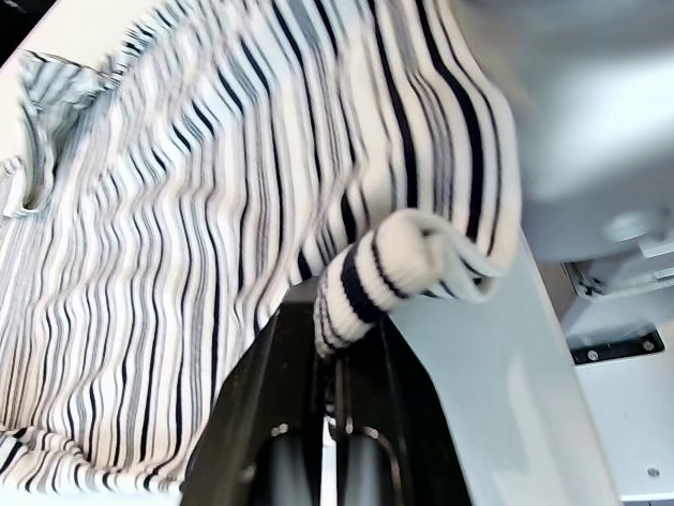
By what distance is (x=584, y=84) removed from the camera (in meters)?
0.096

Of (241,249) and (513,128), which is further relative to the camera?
(241,249)

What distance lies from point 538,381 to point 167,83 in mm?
244

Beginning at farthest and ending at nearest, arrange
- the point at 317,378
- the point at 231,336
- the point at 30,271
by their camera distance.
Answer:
the point at 30,271 > the point at 231,336 > the point at 317,378

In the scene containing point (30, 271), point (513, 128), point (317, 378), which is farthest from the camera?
point (30, 271)

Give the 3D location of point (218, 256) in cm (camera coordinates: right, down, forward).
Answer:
(-4.7, 0.2, 12.9)

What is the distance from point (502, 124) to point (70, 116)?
34.9cm

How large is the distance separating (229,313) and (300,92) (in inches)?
3.57

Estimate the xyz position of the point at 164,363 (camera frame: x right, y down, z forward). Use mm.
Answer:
(-73, 47, 136)

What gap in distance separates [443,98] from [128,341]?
165 mm

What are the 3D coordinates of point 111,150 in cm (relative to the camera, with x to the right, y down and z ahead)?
(-15.6, -7.1, 23.1)

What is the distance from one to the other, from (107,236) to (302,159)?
0.142 m

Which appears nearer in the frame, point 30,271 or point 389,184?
point 389,184

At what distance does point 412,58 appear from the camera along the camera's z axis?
103mm

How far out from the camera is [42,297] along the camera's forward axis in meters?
0.217

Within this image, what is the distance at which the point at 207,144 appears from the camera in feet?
0.536

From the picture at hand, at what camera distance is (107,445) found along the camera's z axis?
127 millimetres

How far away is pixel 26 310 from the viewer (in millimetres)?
221

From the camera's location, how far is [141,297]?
157 millimetres

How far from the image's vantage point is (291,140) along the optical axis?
13.0 centimetres

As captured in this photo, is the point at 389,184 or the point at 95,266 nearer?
the point at 389,184

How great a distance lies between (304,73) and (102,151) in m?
0.192

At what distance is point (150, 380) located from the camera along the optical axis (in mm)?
136
